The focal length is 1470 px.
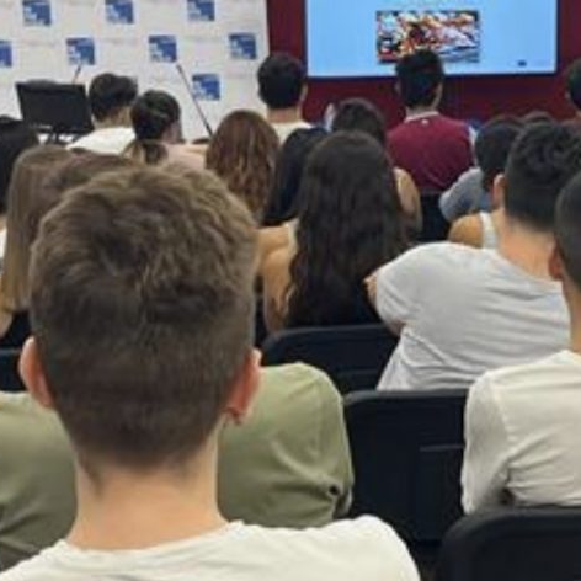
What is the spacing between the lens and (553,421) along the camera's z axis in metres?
2.19

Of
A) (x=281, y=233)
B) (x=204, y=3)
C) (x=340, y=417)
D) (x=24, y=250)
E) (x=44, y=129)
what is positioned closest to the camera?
(x=340, y=417)

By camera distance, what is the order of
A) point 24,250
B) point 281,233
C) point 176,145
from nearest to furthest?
point 24,250 < point 281,233 < point 176,145

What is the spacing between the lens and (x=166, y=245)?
123 centimetres

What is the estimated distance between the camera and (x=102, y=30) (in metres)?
9.21

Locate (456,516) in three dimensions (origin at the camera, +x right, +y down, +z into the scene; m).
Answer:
(0.30, 0.42, 2.69)

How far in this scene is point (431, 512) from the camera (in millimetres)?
2684

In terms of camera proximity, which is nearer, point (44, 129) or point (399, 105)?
point (44, 129)

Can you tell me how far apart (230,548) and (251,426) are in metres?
0.85

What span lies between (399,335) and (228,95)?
20.9ft

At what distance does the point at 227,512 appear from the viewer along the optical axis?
209 cm

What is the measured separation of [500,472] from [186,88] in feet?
24.0

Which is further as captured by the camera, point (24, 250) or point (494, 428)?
point (24, 250)

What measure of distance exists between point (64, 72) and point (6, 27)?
17.2 inches

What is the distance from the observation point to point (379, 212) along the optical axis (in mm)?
3602

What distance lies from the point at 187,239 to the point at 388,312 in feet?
6.02

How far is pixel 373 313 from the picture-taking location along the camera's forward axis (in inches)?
141

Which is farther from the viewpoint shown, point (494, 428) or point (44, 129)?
point (44, 129)

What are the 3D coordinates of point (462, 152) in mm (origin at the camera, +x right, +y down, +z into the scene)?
(738, -595, 6283)

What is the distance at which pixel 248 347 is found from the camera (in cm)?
126

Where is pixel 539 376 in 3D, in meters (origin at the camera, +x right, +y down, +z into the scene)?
(0.38, 0.13, 2.21)

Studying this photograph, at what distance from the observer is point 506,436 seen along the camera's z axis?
221cm

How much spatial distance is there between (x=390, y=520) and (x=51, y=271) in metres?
1.58
